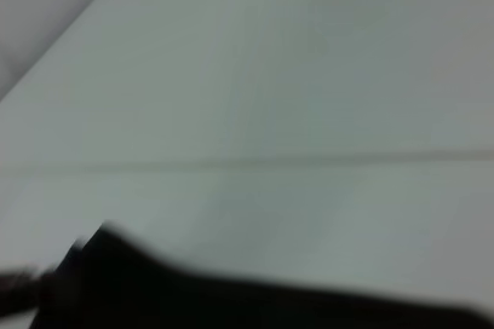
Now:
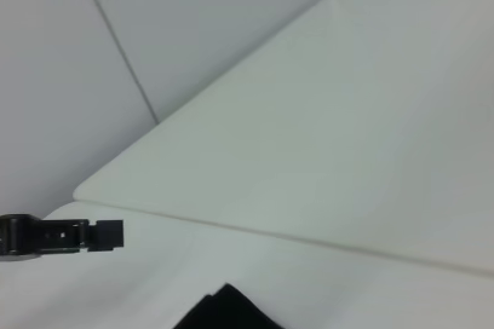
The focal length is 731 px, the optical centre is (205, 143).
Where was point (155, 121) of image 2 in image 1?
[17, 76]
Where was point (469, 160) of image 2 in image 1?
[330, 57]
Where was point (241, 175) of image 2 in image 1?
[111, 118]
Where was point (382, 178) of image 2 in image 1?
[249, 92]
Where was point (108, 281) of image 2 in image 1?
out of view
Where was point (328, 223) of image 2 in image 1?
[203, 149]
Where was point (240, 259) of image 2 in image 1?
[120, 205]
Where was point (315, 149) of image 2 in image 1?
[181, 75]
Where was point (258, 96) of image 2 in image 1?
[118, 31]
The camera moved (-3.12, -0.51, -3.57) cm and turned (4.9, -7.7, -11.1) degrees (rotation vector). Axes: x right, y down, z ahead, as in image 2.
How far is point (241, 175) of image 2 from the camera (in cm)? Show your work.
In image 1: (111, 118)
Lens distortion: small
With the camera's turn undone = (111, 118) rotated by (-4.9, 7.7, 11.1) degrees = (210, 172)
Parallax in x = 210 - 241 = -31 px
Pixels from centre = 210 - 205 = 5 px
Depth = (focal length * move right - pixels from centre * move ahead) / parallax = (731 * (-3.12) - 5 * (-3.57)) / (-31) = (-2280.72 - (-17.85)) / (-31) = -2262.87 / (-31) = 73.0 cm
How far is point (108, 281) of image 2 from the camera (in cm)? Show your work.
In image 1: out of view, so can't triangulate
Estimated depth: about 66.1 cm
